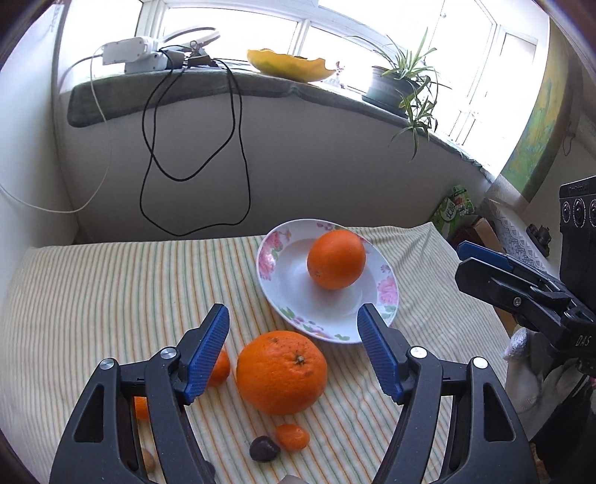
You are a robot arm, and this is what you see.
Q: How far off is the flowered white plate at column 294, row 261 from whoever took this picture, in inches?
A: 11.3 in.
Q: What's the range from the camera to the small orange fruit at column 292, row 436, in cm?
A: 13.6 cm.
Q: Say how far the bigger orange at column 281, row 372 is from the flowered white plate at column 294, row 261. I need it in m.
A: 0.160 m.
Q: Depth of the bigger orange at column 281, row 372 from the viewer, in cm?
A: 14.5 cm.
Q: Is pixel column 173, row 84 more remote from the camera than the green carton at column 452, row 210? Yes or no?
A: No.
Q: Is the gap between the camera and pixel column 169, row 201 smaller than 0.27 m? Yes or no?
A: No.
